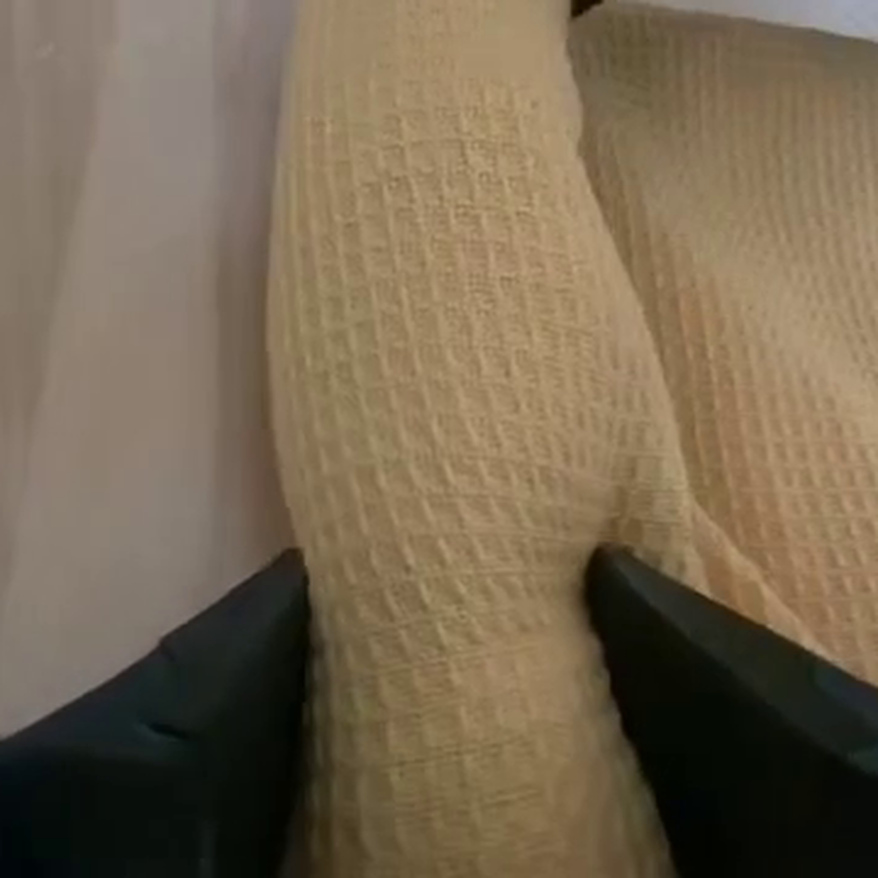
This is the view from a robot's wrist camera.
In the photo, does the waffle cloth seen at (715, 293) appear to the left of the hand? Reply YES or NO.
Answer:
NO
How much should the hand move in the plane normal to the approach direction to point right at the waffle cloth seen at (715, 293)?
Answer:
right 4.9 centimeters / up 3.1 centimeters
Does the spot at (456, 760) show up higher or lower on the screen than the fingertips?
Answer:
lower
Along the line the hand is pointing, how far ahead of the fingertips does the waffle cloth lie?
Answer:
4.8 centimeters
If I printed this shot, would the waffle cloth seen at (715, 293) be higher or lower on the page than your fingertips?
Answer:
higher
